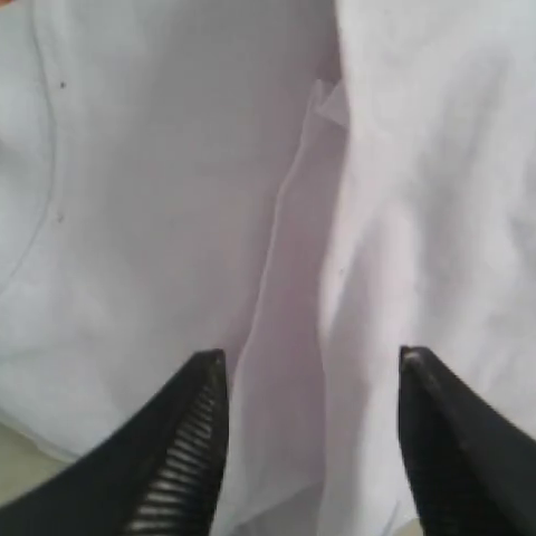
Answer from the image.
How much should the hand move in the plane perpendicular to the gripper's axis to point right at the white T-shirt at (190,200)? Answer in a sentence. The offset is 0.041 meters to the left and 0.020 meters up.
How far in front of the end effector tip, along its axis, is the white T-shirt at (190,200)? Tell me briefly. The white T-shirt at (190,200) is 0.077 meters ahead.
